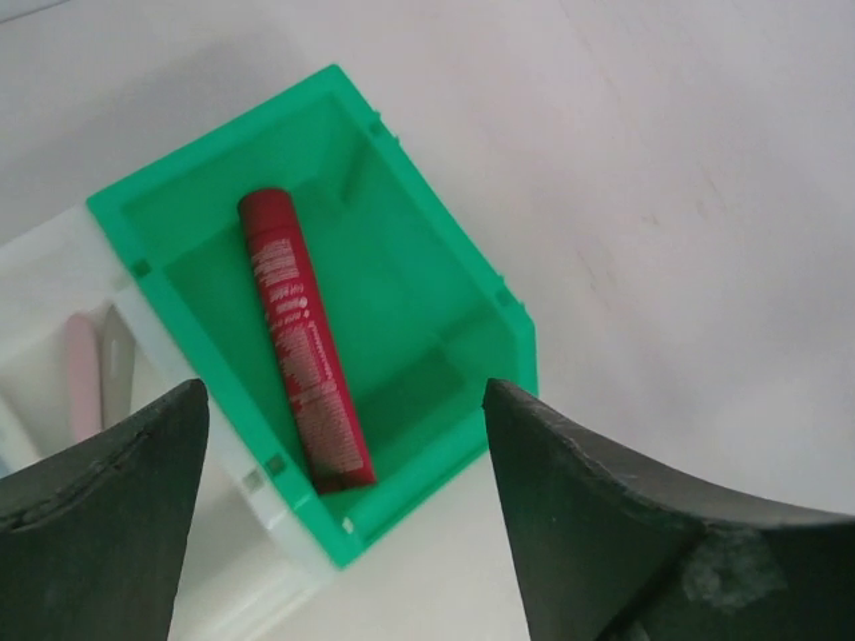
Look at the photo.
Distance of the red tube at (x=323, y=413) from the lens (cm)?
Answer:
26 cm
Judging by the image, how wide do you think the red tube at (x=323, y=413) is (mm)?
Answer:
27 mm
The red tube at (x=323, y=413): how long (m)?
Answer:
0.14 m
